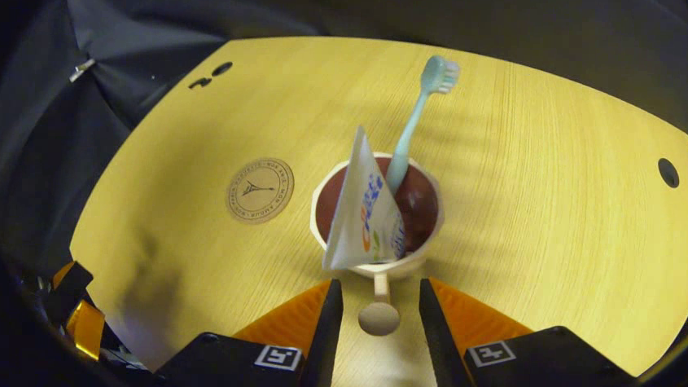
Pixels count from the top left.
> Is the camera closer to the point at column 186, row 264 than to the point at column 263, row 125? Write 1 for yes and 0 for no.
1
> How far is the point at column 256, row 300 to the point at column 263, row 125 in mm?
~250 millimeters
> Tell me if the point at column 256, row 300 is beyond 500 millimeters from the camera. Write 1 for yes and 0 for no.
0
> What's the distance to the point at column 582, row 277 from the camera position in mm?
~152 millimeters
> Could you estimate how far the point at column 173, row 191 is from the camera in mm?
~327 millimeters
